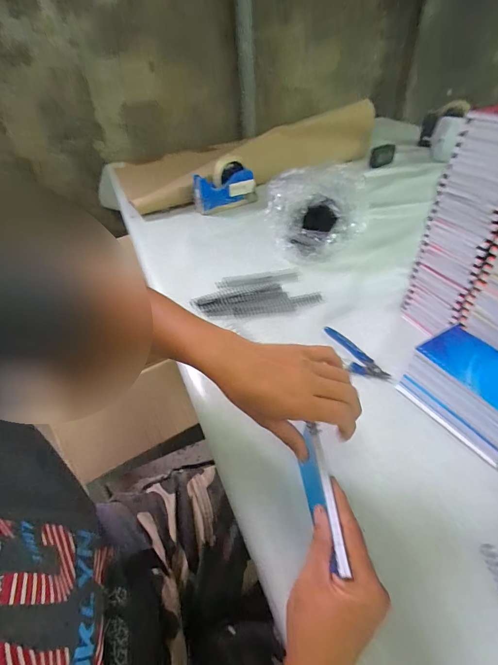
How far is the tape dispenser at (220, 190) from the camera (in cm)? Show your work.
Edges: (192, 186), (256, 186)
True span ≈ 16.4 cm
Span in pixels = 256 - 192 = 64 px
Focal length ≈ 320 px
Depth = focal length * true span / span in pixels = 320 * 16.4 / 64 = 82.0 cm
